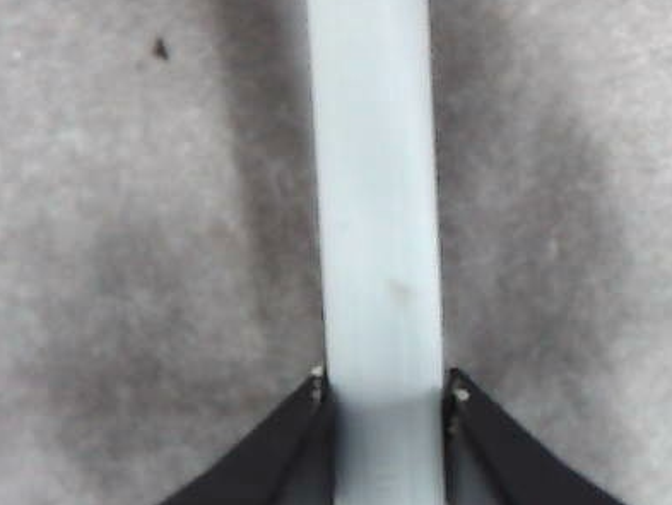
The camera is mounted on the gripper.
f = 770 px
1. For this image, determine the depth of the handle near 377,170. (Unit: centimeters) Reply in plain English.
The distance from the camera to the handle near 377,170 is 11.1cm.
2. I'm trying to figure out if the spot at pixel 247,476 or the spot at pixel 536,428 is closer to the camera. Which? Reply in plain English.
Between the spot at pixel 536,428 and the spot at pixel 247,476, the nearer to the camera turns out to be the spot at pixel 247,476.
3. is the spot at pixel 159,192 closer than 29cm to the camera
Yep
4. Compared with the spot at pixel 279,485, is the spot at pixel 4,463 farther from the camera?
Yep
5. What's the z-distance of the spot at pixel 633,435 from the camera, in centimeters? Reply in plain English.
From the lens, the spot at pixel 633,435 is about 13.3cm away.
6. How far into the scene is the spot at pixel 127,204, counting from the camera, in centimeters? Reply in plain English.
The spot at pixel 127,204 sits 13.7cm from the camera.
